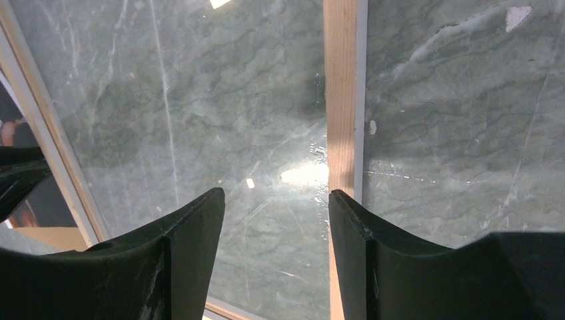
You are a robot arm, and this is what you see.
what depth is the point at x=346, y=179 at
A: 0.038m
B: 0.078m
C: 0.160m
C: 0.160m
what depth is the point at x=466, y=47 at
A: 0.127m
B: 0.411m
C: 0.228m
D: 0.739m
A: 0.127m
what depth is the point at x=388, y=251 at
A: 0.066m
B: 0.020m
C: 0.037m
A: 0.066m
